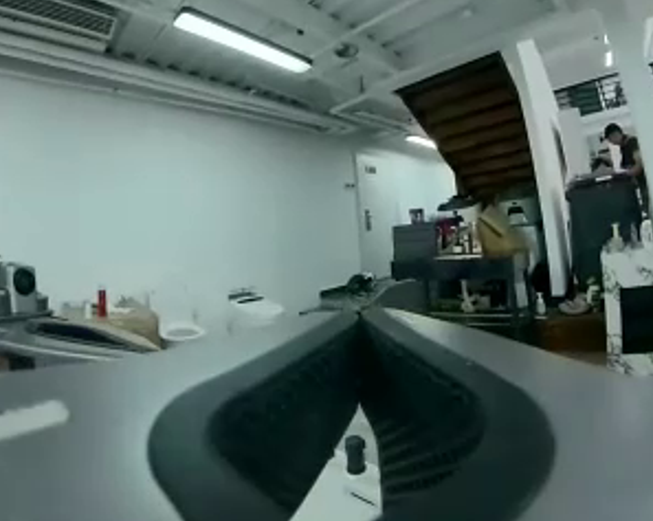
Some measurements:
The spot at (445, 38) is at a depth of 241.4cm.
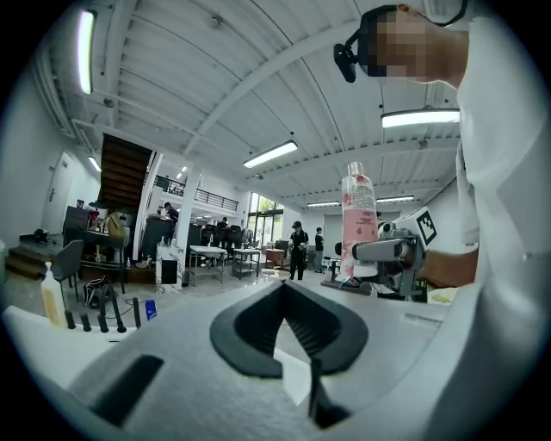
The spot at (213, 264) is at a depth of 304.7cm.
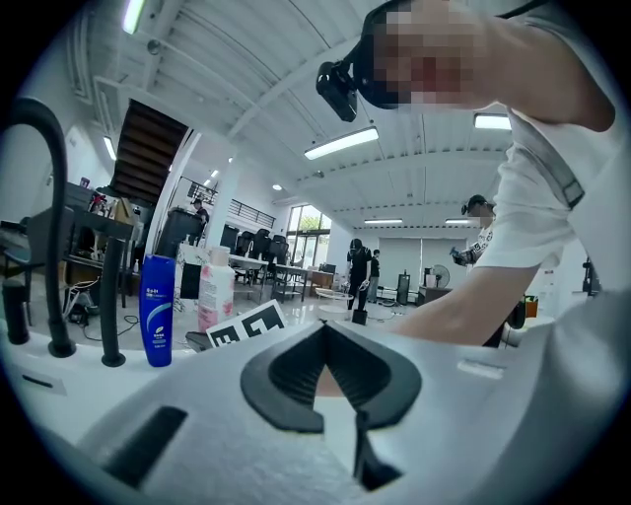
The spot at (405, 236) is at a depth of 461.6cm.
